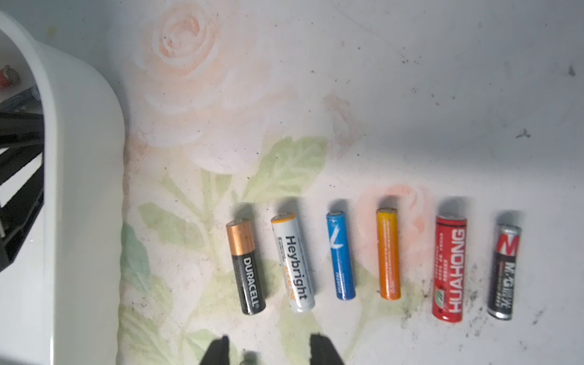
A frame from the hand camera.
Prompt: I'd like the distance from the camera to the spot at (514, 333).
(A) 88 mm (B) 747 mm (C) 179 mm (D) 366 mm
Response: (C) 179 mm

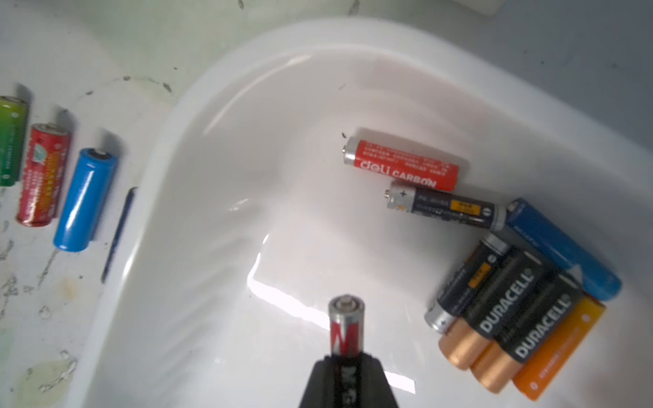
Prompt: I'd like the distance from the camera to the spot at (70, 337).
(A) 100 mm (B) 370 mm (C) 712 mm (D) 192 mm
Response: (D) 192 mm

